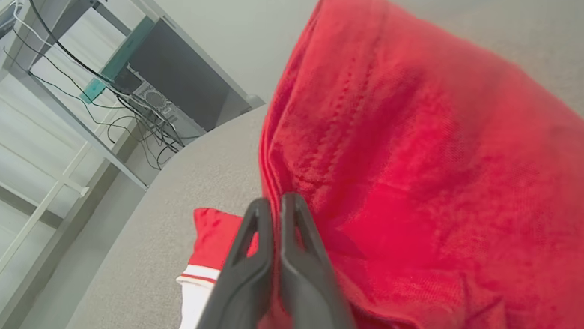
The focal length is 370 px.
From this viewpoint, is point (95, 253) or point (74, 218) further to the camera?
point (74, 218)

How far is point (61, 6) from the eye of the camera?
987mm

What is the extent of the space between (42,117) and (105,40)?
67.8 centimetres

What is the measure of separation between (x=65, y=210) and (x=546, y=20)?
2307mm

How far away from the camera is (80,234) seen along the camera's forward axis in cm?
201.1

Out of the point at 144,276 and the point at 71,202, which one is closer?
the point at 144,276

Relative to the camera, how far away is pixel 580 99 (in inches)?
7.82

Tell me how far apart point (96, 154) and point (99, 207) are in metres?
0.33

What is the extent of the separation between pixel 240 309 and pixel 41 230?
7.610ft

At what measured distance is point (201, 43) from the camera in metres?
0.85

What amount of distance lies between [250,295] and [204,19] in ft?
2.68

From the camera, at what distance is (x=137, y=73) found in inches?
52.97

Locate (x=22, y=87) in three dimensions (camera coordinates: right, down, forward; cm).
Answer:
(-151.8, -43.4, 197.7)

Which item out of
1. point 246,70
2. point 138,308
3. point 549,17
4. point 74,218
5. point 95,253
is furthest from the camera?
point 74,218

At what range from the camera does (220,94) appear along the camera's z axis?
1828mm

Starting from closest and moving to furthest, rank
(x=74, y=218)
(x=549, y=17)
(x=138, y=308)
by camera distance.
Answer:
1. (x=549, y=17)
2. (x=138, y=308)
3. (x=74, y=218)

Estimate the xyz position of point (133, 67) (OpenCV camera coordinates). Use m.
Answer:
(-0.593, -0.362, 1.349)

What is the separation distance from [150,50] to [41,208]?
44.36 inches

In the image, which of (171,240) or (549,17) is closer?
(549,17)

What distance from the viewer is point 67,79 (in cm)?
210.7

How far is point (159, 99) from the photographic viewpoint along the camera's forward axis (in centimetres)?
143.0

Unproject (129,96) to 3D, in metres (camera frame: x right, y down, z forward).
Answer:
(-0.630, -0.263, 1.397)

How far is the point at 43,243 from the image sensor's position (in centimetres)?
190.9
